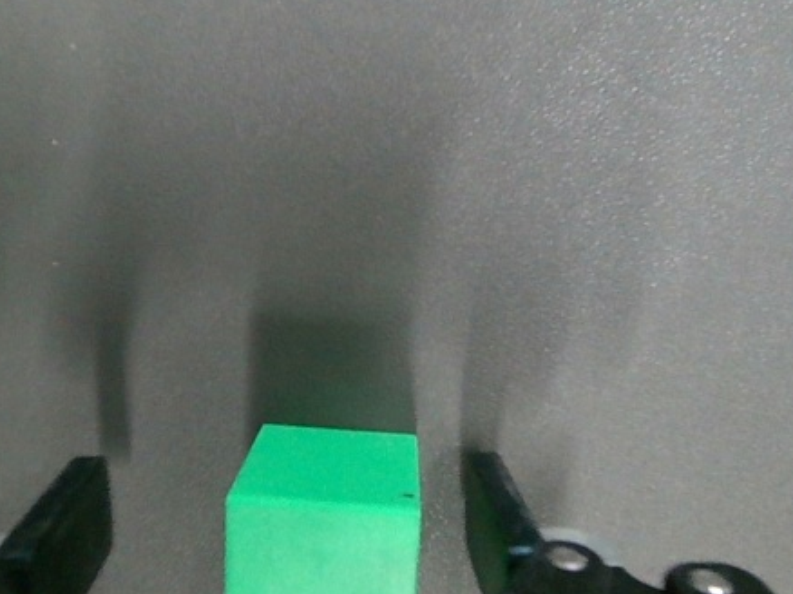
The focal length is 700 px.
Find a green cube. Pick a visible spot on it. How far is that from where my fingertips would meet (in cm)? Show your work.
Where the fingertips would meet: pixel (289, 508), depth ≈ 16.4 cm
Green cube: pixel (324, 553), depth ≈ 11.8 cm
Ahead = object depth - fingertip depth = 11.8 - 16.4 = -4.6 cm
Right of the fingertips ≈ 0.9 cm
Down from the fingertips ≈ -1.0 cm
Distance = √(ahead² + right² + down²) = √((-4.6)² + 0.9² + (-1.0)²) = 4.8 cm
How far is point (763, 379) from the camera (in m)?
0.147
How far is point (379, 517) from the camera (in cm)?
11.7
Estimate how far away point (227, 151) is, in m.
0.152
